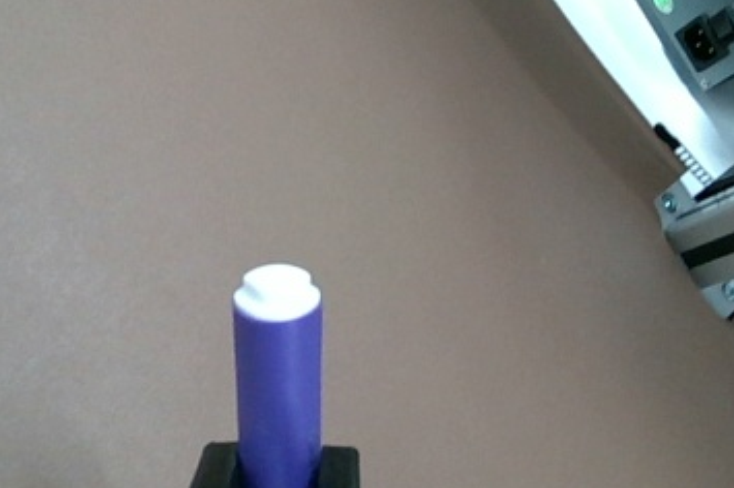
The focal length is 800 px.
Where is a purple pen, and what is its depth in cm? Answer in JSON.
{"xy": [278, 302], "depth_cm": 13.8}
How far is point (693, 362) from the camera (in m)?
0.420
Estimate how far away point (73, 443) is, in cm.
30.0
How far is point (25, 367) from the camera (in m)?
0.303
